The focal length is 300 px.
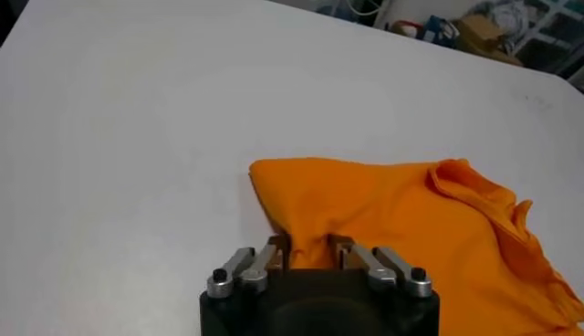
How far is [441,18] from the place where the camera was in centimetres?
213.6

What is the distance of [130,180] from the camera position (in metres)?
0.243

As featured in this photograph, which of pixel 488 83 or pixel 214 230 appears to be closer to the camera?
pixel 214 230

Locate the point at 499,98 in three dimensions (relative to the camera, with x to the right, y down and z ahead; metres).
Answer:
(0.390, -0.138, 0.565)

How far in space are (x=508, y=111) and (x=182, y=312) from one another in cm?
61.2

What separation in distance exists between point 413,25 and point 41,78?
91.14 inches

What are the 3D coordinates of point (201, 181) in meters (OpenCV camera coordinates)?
(-0.082, 0.009, 0.263)

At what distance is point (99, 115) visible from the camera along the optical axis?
27.0cm

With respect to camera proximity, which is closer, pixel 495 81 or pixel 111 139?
pixel 111 139

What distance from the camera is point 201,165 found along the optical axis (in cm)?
27.2

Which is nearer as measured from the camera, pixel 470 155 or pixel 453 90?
pixel 470 155

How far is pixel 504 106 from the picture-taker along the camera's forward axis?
0.549 metres

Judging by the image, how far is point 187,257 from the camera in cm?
22.2

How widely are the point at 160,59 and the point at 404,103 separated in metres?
0.335

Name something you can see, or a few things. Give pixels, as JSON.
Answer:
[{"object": "orange T-shirt", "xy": [410, 219]}]

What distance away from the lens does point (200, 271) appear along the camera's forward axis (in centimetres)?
21.9

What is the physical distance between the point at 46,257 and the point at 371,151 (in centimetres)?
31.3

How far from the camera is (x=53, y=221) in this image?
20.7cm
